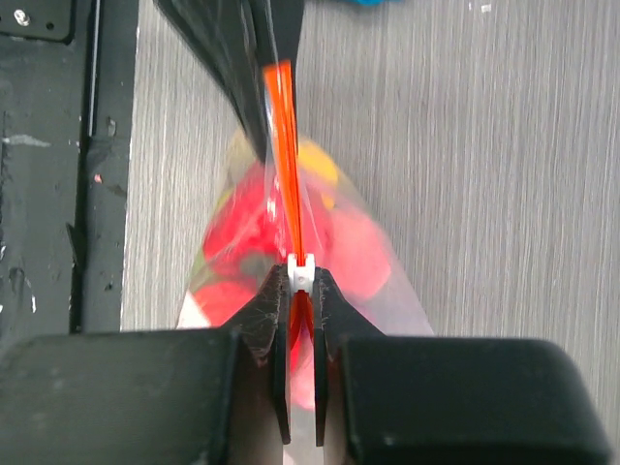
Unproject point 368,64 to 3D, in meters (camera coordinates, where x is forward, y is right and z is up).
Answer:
(0.366, 0.055, 0.162)

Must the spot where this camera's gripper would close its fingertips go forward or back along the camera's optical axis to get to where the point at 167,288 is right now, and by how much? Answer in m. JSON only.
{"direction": "forward", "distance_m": 0.197}

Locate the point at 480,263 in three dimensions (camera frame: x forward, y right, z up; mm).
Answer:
(389, 174, -32)

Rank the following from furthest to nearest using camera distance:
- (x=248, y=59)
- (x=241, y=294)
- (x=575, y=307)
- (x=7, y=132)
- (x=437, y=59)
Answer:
1. (x=575, y=307)
2. (x=437, y=59)
3. (x=7, y=132)
4. (x=241, y=294)
5. (x=248, y=59)

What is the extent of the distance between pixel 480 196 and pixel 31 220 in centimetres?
42.1

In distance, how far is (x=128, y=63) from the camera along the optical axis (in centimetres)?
34.0

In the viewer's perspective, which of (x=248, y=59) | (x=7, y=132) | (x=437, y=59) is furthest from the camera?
(x=437, y=59)

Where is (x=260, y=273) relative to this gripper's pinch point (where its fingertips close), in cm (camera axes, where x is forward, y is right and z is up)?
(4.6, -2.4, -0.3)

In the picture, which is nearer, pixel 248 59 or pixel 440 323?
pixel 248 59

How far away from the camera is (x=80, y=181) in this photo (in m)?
0.336

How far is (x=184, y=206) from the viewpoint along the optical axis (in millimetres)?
346

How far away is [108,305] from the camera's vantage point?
0.350 meters

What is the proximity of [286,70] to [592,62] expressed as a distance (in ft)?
1.414

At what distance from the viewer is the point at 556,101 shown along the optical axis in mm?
395

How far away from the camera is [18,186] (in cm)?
32.4

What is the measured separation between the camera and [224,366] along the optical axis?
0.043 meters

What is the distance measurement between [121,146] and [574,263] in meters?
0.474

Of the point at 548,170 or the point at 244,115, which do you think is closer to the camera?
the point at 244,115

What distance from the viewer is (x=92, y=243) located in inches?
13.71

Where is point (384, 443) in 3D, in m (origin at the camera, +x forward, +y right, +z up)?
(0.037, 0.007, -0.021)

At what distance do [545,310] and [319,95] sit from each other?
1.069ft

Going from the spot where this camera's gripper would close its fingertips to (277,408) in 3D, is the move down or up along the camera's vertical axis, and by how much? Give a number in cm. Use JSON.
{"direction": "down", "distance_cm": 2.4}

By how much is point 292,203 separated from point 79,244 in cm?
29.1

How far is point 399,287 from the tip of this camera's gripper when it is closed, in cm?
24.4

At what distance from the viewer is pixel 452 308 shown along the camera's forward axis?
38.6 centimetres

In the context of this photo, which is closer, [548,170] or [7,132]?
[7,132]
